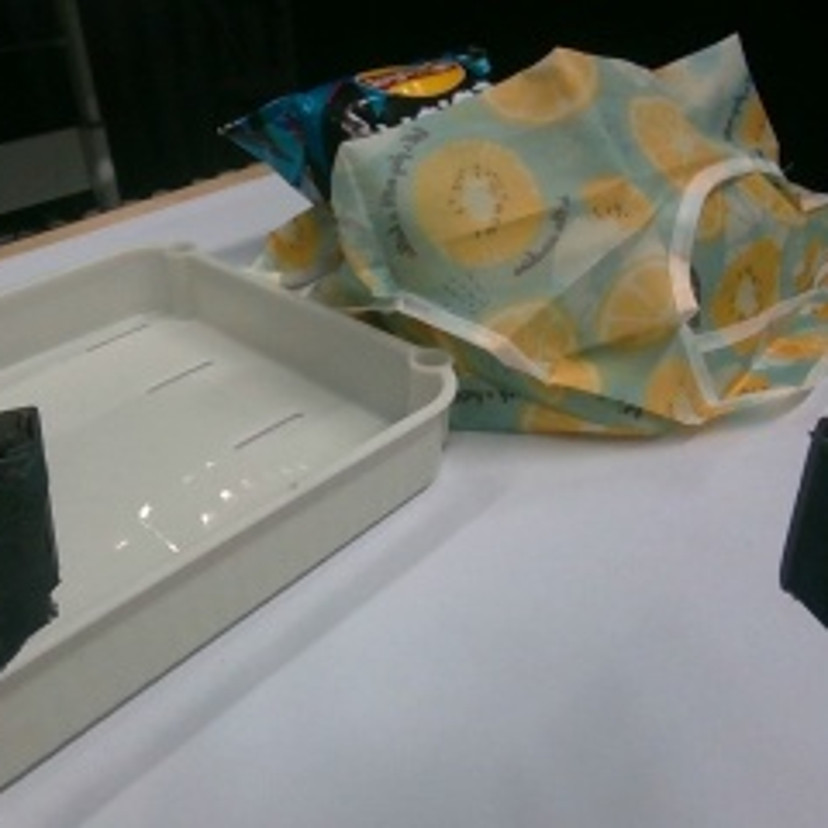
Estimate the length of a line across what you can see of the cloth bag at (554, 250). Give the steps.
Actual size ≈ 14.0 cm
Endpoints: (543, 62), (566, 433)
Apparent size = sqrt((566 - 543)^2 + (433 - 62)^2) = 372 px
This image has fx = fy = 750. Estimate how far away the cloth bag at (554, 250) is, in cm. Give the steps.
Distance = focal length * actual size / apparent size = 750 * 14.0 / 372 = 28.2 cm
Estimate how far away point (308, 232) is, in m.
0.396
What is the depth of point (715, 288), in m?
0.295
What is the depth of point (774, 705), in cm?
19.8
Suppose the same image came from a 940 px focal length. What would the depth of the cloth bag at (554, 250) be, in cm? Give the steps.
Distance = focal length * actual size / apparent size = 940 * 14.0 / 372 = 35.4 cm
